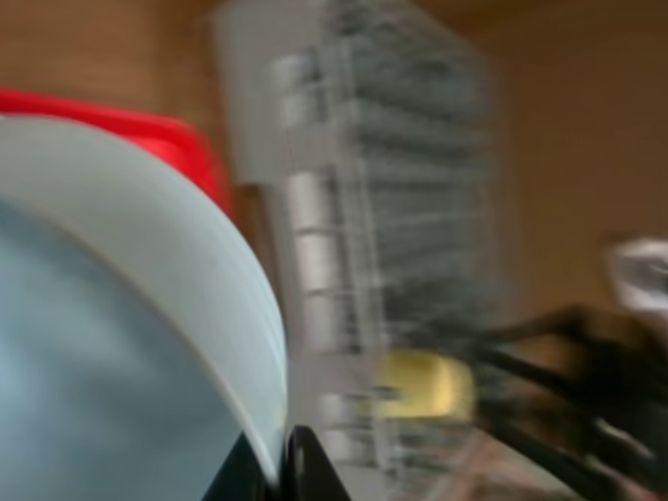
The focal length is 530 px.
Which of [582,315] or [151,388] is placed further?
[582,315]

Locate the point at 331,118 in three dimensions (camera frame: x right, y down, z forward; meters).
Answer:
(-0.003, -0.103, 0.421)

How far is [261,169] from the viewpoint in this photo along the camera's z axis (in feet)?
1.487

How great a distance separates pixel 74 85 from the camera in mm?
311

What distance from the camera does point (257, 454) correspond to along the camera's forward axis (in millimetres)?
75

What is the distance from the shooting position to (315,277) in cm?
44.4

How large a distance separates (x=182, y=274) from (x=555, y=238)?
783 millimetres

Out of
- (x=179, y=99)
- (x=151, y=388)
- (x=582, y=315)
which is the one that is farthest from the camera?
(x=179, y=99)

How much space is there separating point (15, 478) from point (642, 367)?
29.3 centimetres

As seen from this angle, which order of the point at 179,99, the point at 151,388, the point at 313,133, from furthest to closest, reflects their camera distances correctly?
the point at 313,133, the point at 179,99, the point at 151,388

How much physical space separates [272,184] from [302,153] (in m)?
0.038

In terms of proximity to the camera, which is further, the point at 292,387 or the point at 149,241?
the point at 292,387

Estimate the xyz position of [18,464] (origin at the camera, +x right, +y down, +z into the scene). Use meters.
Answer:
(-0.080, 0.055, 0.126)

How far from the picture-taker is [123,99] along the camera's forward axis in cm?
34.1

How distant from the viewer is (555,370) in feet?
1.127

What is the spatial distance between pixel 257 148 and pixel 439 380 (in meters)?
0.271

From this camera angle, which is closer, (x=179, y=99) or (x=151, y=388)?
(x=151, y=388)

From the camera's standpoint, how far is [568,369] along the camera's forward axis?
0.340 meters

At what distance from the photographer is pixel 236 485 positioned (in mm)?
68

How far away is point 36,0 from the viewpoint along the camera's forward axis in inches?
11.59

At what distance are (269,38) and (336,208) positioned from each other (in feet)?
0.497

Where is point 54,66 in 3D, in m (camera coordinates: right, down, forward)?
(-0.165, -0.109, 0.301)
